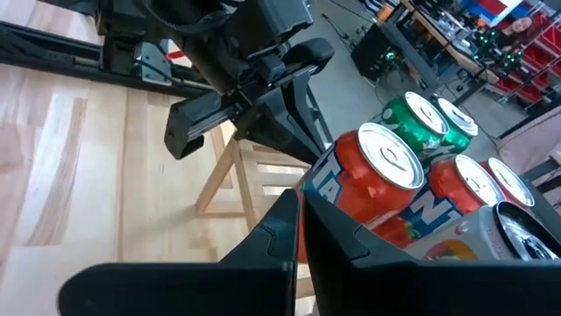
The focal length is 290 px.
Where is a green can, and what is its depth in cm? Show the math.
Location: (409, 117)
Endpoints: (389, 102), (440, 143)
Span in the image = √((440 - 389)² + (143 - 102)²) = 65 px
Real span ≈ 6.0 cm
Depth = focal length · real span / span in the image = 290 · 6.0 / 65 = 26.8 cm
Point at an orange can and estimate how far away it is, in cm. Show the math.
Location: (366, 176)
Endpoints: (331, 146), (402, 209)
Span in the image = √((402 - 331)² + (209 - 146)²) = 95 px
Real span ≈ 5.9 cm
Depth = focal length · real span / span in the image = 290 · 5.9 / 95 = 18.0 cm
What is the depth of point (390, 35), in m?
3.18
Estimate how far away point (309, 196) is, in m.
0.10
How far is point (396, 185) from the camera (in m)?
0.17
